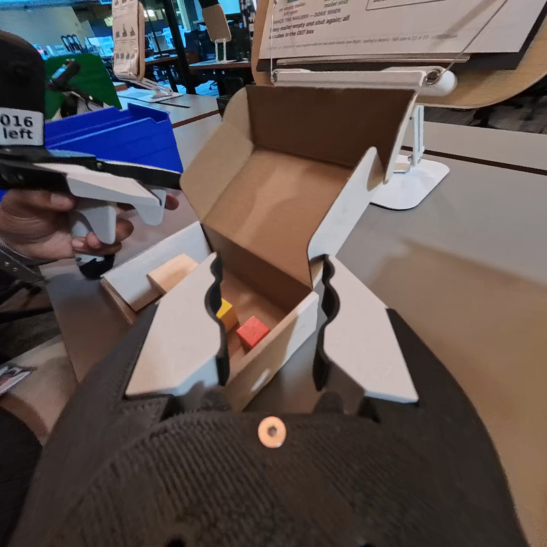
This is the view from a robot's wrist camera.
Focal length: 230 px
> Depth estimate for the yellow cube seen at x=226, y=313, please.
19.5 cm
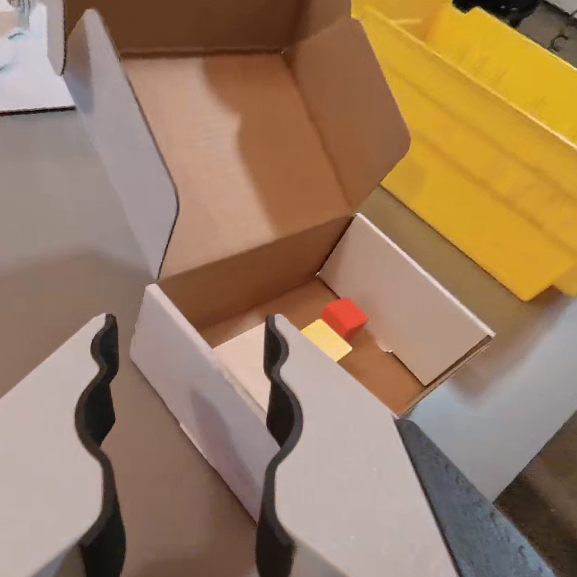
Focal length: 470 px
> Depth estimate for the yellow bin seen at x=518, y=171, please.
39.6 cm
